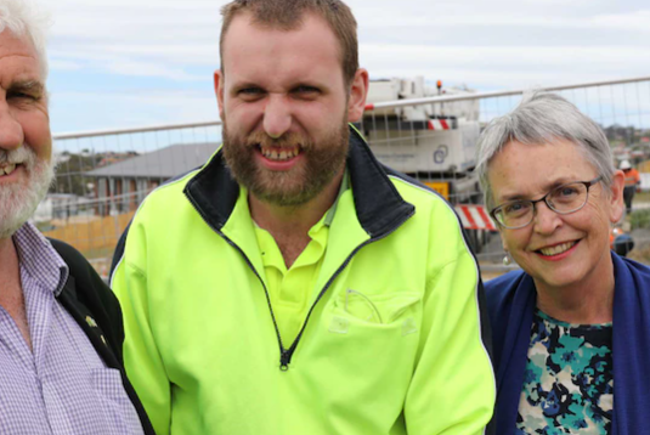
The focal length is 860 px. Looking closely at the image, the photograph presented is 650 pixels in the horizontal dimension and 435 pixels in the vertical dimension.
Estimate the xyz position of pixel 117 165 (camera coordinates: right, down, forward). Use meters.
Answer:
(-1.52, -0.38, 6.23)

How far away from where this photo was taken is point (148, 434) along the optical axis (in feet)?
7.51

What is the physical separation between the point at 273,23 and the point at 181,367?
100 cm

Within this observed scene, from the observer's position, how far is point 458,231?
250 centimetres

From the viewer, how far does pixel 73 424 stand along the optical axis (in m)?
2.05

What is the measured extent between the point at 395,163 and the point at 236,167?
6030 mm

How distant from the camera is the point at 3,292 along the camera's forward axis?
7.28 feet

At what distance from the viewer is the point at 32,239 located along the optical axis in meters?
2.40

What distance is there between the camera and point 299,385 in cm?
231

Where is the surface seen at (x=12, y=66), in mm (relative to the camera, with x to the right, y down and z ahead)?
(-765, -370, 2092)

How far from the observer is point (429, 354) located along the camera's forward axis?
2331 millimetres

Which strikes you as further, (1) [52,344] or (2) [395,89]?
(2) [395,89]

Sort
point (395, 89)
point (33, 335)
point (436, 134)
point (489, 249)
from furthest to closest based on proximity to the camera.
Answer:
point (395, 89) → point (436, 134) → point (489, 249) → point (33, 335)

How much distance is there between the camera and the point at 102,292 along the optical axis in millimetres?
2534

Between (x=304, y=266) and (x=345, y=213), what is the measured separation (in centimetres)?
20

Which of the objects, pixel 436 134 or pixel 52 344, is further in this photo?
pixel 436 134

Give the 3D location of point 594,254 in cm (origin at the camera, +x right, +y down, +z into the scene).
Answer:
(81, 11, 259)

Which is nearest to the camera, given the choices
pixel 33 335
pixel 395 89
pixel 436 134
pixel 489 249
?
pixel 33 335

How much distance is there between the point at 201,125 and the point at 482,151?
3676 mm

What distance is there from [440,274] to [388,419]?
0.43m

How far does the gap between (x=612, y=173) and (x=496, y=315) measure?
57 cm

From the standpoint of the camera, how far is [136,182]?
6196mm
